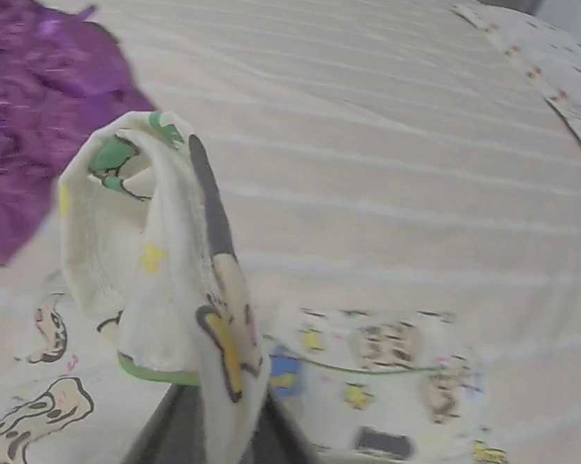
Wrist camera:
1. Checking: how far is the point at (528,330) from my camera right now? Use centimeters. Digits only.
35.1
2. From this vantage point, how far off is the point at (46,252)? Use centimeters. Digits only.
26.2
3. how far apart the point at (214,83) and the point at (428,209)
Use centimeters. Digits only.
31.1
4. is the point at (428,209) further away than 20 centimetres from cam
Yes.
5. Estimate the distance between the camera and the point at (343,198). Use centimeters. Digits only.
38.5
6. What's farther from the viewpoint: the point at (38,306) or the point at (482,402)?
point at (482,402)
